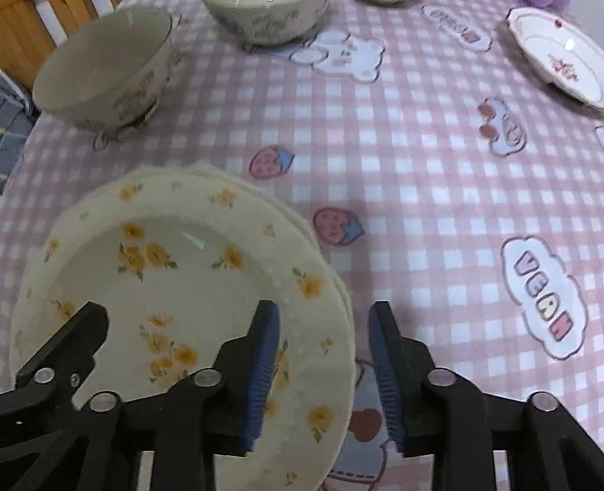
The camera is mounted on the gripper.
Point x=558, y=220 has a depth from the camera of 8.4 inches.
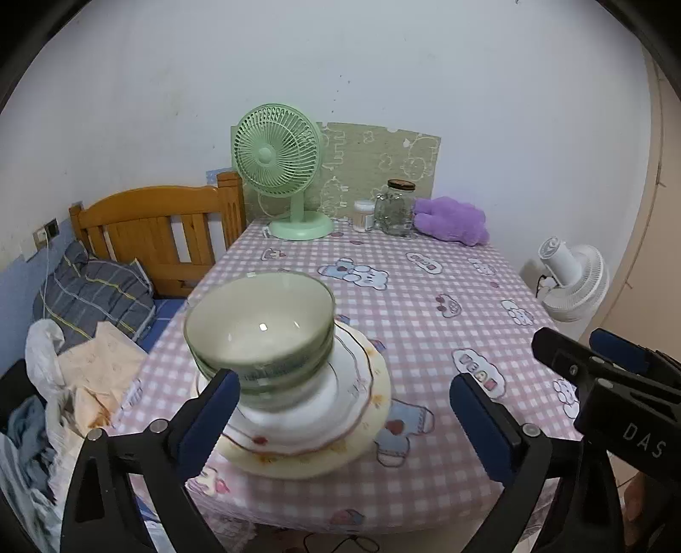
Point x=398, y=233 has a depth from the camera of 25.9 inches.
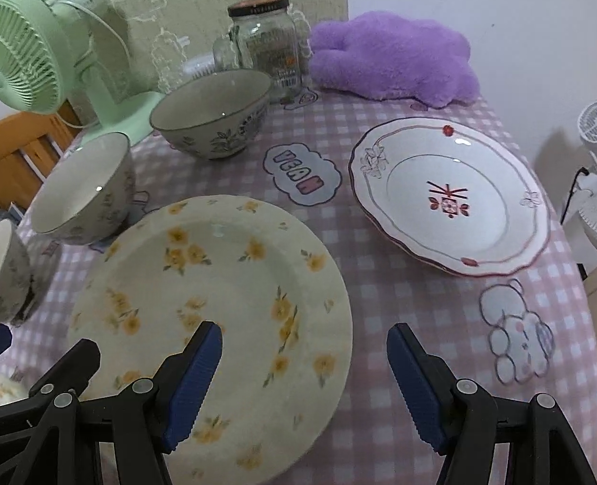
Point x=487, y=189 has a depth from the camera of 9.0 inches.
